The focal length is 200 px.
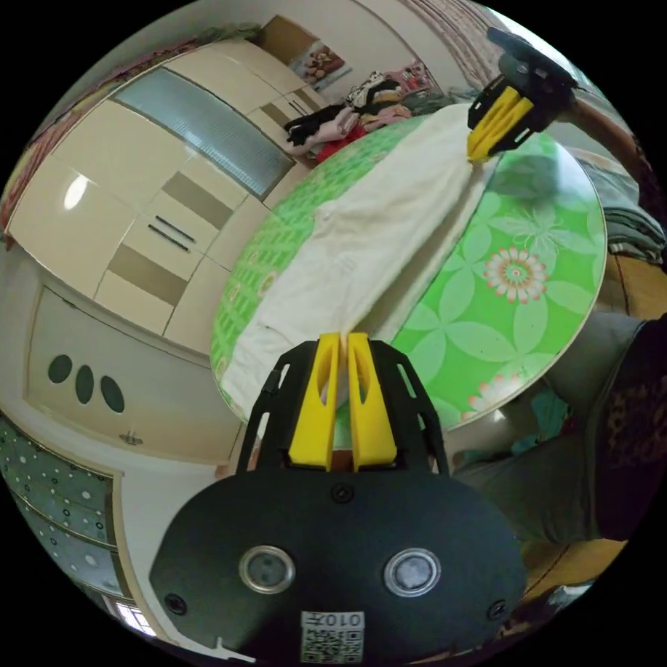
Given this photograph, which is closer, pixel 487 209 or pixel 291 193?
pixel 487 209

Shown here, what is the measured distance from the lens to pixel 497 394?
0.143 metres

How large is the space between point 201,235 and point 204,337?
0.564 metres

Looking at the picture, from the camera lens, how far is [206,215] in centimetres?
90.1

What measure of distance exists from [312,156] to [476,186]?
57.64 inches

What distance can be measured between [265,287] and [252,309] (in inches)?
2.68

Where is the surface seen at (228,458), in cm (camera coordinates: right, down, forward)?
(-108.7, 128.2, 170.2)

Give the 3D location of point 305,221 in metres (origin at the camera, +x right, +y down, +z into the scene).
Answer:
(-0.085, -0.343, 0.570)

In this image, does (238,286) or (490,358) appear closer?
(490,358)

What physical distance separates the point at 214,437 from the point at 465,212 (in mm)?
2225

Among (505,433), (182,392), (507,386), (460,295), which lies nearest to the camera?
(507,386)

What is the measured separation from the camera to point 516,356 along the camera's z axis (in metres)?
0.145

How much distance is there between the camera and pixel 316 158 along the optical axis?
1153 millimetres

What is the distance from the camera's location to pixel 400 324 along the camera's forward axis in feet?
0.767

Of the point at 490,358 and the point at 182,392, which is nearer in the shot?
the point at 490,358

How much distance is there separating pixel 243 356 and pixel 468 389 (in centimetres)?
35.1

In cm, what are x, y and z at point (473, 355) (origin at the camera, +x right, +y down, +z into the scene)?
(13.7, 2.1, 17.2)

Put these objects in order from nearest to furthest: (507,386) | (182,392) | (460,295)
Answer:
(507,386)
(460,295)
(182,392)

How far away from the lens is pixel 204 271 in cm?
95.0

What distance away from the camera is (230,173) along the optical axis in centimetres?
92.4

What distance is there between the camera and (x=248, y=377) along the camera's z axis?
329mm

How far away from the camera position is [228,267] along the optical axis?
104.2 centimetres

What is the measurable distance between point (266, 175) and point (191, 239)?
2.199ft
